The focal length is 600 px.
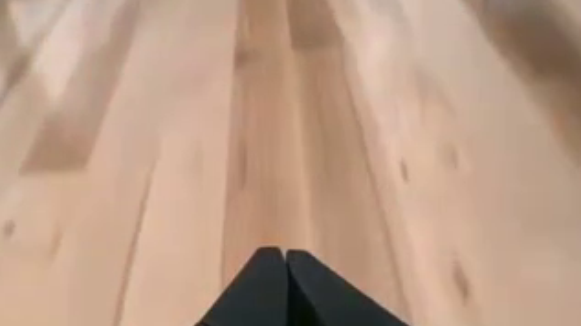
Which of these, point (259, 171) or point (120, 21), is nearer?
point (259, 171)

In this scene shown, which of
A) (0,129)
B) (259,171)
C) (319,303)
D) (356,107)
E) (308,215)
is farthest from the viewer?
(0,129)

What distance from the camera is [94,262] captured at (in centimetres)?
28.6

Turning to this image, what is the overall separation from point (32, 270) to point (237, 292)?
24.1 cm

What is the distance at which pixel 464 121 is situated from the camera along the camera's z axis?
0.345 m

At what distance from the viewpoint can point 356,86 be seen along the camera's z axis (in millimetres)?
391

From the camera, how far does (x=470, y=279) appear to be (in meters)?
0.255

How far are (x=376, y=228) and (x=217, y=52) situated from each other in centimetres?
23.1

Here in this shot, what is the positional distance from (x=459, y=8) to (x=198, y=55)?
0.200 metres

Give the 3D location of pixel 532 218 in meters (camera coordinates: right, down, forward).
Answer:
(0.108, 0.025, 0.279)

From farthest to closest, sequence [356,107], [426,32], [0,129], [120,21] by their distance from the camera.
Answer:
[120,21]
[426,32]
[0,129]
[356,107]

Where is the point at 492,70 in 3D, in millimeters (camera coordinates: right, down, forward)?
(125, -58, 387)

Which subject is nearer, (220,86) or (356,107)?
(356,107)

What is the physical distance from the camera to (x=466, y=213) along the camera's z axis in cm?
28.7

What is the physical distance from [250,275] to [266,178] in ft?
0.775

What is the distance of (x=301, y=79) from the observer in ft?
1.337

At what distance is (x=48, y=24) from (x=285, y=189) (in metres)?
0.367

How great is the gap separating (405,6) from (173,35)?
191mm

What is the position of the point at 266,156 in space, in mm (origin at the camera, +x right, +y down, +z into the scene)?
(-15, -4, 342)

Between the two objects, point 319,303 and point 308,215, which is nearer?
point 319,303

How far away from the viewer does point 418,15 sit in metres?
0.464

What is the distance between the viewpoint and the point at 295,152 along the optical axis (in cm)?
34.0

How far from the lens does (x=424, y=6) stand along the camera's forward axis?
47.5cm
